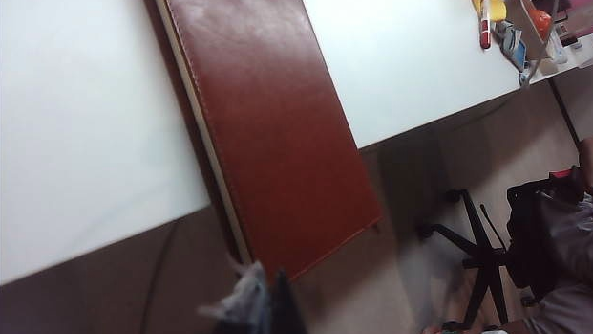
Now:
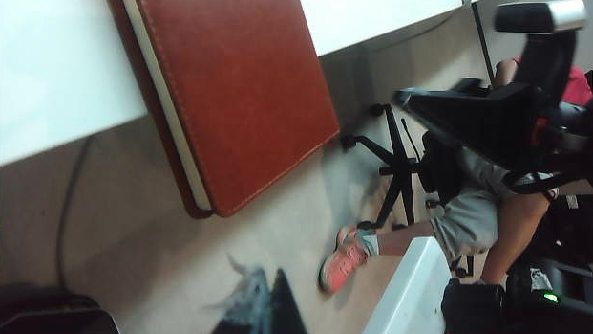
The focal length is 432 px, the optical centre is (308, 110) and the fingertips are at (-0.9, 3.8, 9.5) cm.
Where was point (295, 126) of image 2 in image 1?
[337, 212]
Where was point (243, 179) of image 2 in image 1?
[288, 260]
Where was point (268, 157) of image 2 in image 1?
[311, 240]
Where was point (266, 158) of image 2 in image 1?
[309, 241]
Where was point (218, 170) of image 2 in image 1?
[264, 250]
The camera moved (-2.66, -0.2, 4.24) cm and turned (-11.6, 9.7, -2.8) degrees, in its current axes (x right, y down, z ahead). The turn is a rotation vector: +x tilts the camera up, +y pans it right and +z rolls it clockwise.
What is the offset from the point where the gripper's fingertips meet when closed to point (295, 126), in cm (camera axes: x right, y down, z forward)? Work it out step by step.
Match in image 1: (337, 212)
Lens distortion: small
With the camera's turn undone = (337, 212) rotated by (11.6, -9.7, 2.8) degrees = (261, 122)
Disparity in x = 261 - 295 = -34 px
Pixels from centre = 261 - 308 = -47 px
Depth = (focal length · move right - pixels from centre · move ahead) / disparity = (432 · (-2.66) - (-47) · 4.24) / (-34) = (-1149.12 - (-199.28)) / (-34) = -949.84 / (-34) = 27.9 cm
Right of the camera = (x - centre x) · depth / focal length = (295 - 308) · 27.9 / 432 = -0.8 cm
Down from the camera = (y - centre y) · depth / focal length = (126 - 110) · 27.9 / 432 = 1.0 cm
Offset = (right, down, depth) - fingertips = (-0.8, 1.0, 27.9) - (-0.9, 3.8, 9.5) = (0.1, -2.8, 18.4) cm
Would the fingertips close on that exact spot? no
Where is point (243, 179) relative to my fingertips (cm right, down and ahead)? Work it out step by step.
Match in image 1: (288, 260)
Lens distortion: small
With the camera's turn undone = (288, 260) rotated by (11.6, -9.7, 2.8) degrees = (211, 167)
Disparity in x = 211 - 243 = -32 px
Pixels from centre = 211 - 308 = -97 px
Depth = (focal length · move right - pixels from centre · move ahead) / disparity = (432 · (-2.66) - (-97) · 4.24) / (-32) = (-1149.12 - (-411.28)) / (-32) = -737.84 / (-32) = 23.1 cm
Right of the camera = (x - centre x) · depth / focal length = (243 - 308) · 23.1 / 432 = -3.5 cm
Down from the camera = (y - centre y) · depth / focal length = (179 - 110) · 23.1 / 432 = 3.7 cm
Offset = (right, down, depth) - fingertips = (-3.5, 3.7, 23.1) - (-0.9, 3.8, 9.5) = (-2.6, -0.1, 13.6) cm
Would the fingertips close on that exact spot? no
